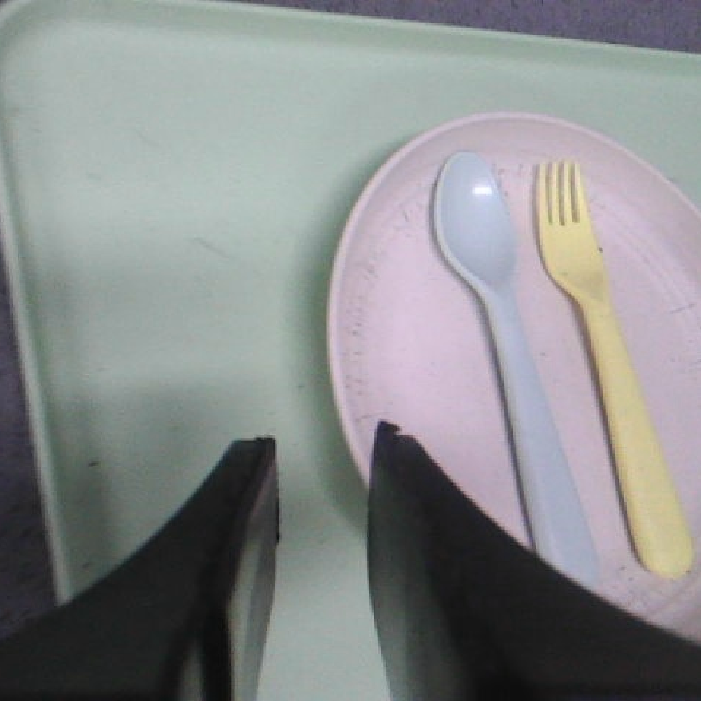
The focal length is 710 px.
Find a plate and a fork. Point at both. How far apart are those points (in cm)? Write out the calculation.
Plate: pixel (412, 364), depth ~ 24.9 cm
Fork: pixel (659, 529), depth ~ 25.8 cm
Difference across the image ~ 10.7 cm
Depth difference = 25.8 - 24.9 = 0.9 cm
Straight-line distance = sqrt(difference across the image**2 + depth difference**2) = sqrt(10.7**2 + 0.9**2) = 10.7 cm
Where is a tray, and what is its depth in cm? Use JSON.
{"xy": [184, 149], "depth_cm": 24.5}
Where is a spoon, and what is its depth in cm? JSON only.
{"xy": [476, 240], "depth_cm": 26.9}
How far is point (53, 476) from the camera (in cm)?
18.7
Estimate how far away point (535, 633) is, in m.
0.064
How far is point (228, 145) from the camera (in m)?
0.252
